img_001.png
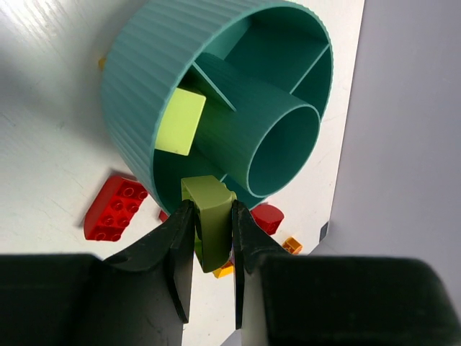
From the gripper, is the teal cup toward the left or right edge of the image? left
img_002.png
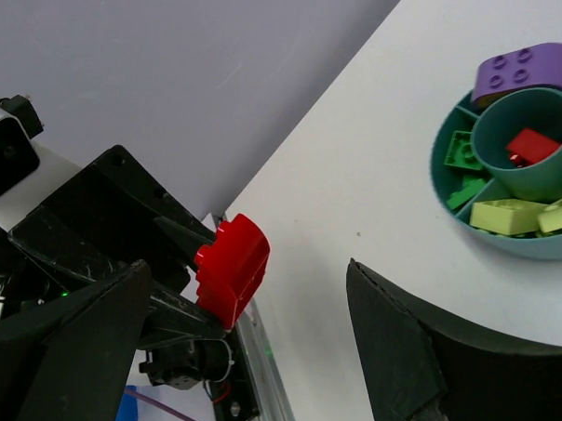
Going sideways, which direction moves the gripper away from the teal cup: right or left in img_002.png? left
